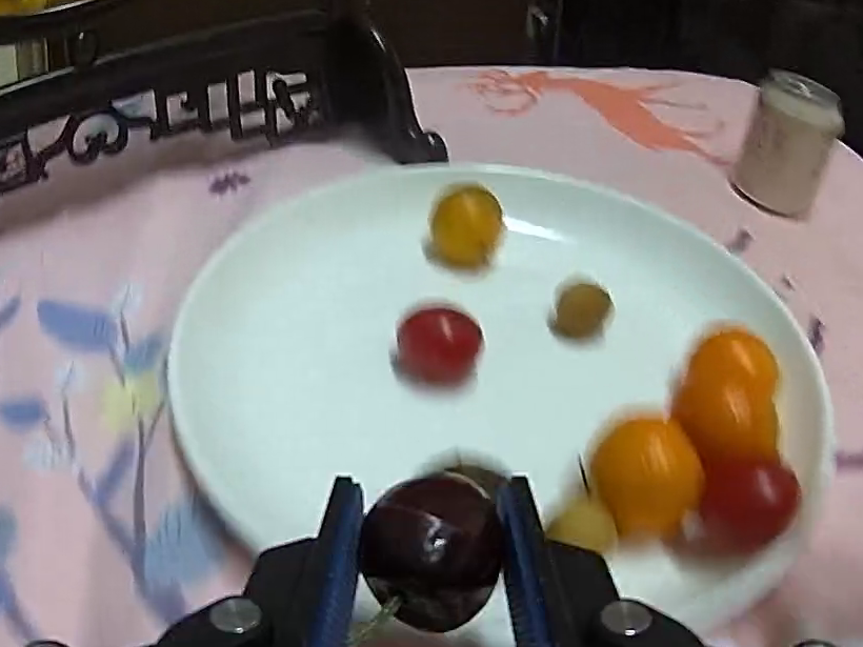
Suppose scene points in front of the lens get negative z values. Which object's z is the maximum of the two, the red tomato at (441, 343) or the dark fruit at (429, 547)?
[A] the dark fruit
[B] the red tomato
[A] the dark fruit

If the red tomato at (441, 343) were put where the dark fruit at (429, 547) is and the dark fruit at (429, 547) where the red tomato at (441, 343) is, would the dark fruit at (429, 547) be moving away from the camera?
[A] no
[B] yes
[B] yes

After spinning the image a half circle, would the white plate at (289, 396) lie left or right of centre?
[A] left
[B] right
[B] right

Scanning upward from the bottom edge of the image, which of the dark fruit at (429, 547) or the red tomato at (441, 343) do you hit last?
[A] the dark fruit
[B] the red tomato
[B] the red tomato

